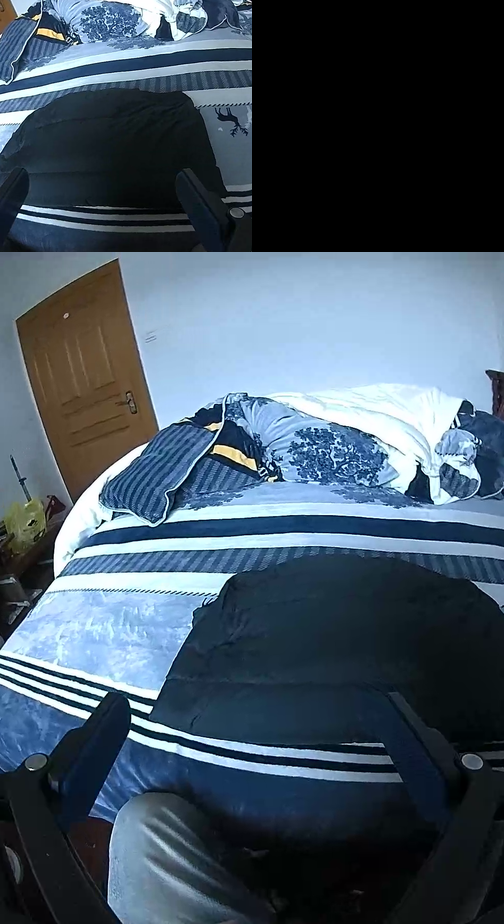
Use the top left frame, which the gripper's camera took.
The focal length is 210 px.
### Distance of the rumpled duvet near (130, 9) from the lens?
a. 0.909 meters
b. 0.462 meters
a. 0.909 meters

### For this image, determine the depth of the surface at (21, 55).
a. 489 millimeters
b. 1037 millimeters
b. 1037 millimeters

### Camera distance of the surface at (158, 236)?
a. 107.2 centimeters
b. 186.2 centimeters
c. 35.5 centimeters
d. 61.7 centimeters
c. 35.5 centimeters

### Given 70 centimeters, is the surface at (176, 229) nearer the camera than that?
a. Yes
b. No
a. Yes

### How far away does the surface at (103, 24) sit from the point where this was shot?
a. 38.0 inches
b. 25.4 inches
a. 38.0 inches

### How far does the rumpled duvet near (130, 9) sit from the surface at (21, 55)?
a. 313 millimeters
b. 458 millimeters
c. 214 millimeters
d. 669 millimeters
d. 669 millimeters

